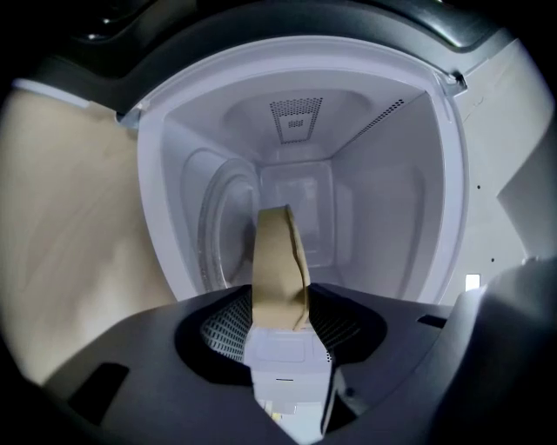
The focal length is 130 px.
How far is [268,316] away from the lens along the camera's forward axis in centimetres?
9.3

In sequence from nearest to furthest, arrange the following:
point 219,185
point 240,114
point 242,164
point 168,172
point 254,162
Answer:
1. point 168,172
2. point 240,114
3. point 219,185
4. point 242,164
5. point 254,162

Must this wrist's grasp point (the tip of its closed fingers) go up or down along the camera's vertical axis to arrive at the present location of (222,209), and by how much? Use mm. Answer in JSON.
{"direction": "up", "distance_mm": 67}

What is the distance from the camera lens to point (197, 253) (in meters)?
0.09

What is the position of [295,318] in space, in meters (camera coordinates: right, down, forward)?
(0.013, 0.081, 0.094)

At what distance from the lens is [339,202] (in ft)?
0.91

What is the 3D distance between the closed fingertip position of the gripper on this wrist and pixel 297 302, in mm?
21

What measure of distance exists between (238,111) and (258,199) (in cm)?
17.8

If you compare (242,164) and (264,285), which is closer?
(264,285)

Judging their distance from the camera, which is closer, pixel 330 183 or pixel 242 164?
pixel 242 164

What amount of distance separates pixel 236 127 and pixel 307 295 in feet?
0.54

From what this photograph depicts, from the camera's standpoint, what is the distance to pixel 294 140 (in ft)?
0.69

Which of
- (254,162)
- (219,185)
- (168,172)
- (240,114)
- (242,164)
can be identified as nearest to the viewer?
(168,172)

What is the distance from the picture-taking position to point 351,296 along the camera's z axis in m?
0.06

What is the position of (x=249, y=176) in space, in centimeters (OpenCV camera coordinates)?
(-5.2, -7.9, 21.4)

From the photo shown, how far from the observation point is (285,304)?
92 millimetres

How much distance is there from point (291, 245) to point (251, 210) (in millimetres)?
127

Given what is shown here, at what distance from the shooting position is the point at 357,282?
218 mm

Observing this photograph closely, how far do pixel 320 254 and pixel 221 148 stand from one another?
327 millimetres

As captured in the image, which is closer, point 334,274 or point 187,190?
point 187,190

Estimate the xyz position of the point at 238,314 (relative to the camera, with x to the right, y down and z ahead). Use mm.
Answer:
(-26, 60, 72)

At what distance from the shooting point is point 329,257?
1.115ft

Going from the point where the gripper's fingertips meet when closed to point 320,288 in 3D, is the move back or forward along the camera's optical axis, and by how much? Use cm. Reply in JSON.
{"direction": "back", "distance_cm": 2.7}

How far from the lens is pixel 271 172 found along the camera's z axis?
30.5cm

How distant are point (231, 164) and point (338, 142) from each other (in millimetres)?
180

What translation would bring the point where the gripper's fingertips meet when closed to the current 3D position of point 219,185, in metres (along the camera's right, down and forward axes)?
(-0.071, -0.092, 0.018)

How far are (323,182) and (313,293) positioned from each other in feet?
0.88
